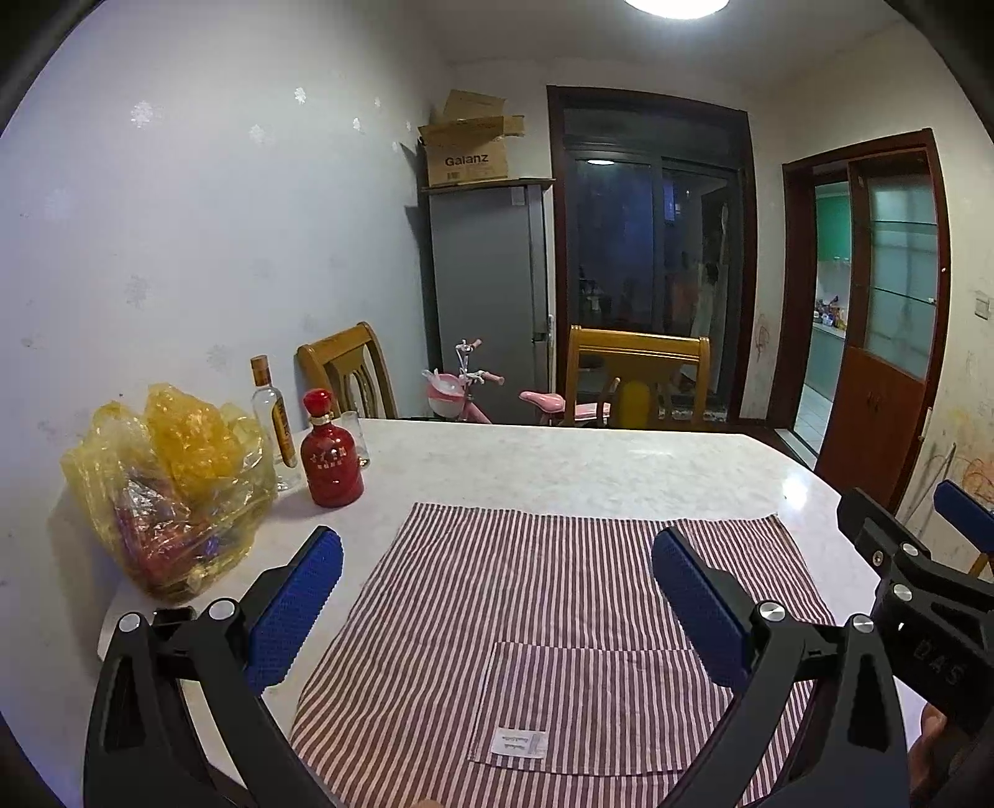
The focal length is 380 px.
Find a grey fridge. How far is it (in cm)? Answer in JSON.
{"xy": [487, 299], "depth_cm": 185.4}
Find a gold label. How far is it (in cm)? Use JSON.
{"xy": [272, 421], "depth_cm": 59.1}
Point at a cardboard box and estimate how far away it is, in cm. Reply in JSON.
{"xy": [470, 148], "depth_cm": 156.3}
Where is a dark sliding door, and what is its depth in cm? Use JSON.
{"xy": [651, 250], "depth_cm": 236.3}
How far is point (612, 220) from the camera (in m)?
2.332
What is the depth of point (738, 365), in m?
2.484
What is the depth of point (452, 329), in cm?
194.2
